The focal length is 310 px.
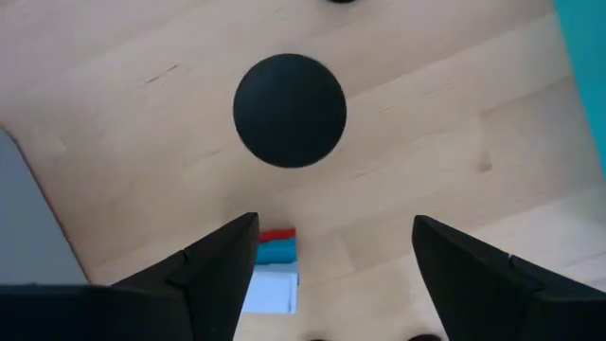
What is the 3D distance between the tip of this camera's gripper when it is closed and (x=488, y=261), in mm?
51

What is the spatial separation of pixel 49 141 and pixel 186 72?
0.118 m

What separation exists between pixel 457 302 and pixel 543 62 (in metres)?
0.220

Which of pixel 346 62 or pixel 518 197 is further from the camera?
pixel 518 197

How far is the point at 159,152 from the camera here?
0.232m

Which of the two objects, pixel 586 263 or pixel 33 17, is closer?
pixel 33 17

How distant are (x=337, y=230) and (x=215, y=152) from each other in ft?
0.384

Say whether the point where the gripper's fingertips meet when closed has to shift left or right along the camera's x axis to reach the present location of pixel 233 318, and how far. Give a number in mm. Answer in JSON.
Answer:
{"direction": "left", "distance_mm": 30}

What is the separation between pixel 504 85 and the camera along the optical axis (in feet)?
0.725

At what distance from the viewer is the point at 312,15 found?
203mm

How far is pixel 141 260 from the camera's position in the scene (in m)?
0.263

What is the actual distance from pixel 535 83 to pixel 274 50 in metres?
0.190

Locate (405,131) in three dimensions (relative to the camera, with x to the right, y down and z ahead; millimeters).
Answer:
(75, -32, 230)

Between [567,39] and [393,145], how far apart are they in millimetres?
137

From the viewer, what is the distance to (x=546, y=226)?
10.23 inches

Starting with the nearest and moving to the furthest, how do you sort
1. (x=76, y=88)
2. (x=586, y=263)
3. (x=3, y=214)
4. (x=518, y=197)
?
(x=3, y=214) → (x=76, y=88) → (x=518, y=197) → (x=586, y=263)

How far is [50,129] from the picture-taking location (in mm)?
224

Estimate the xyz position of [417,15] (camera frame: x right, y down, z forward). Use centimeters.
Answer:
(7.5, -10.6, 20.4)

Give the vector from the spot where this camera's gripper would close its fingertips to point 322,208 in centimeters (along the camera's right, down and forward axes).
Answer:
(0.3, 0.9, 14.0)

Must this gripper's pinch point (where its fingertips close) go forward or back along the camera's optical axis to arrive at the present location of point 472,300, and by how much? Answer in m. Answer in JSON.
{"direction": "back", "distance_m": 0.037}

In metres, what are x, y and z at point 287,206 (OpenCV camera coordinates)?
(-0.015, 0.026, 0.248)

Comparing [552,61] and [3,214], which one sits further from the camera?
[552,61]

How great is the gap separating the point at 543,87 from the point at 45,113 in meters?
0.363

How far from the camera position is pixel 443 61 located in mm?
214

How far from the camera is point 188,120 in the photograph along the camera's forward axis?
22.4cm

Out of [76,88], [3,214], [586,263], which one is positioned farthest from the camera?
[586,263]

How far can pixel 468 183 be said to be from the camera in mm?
245
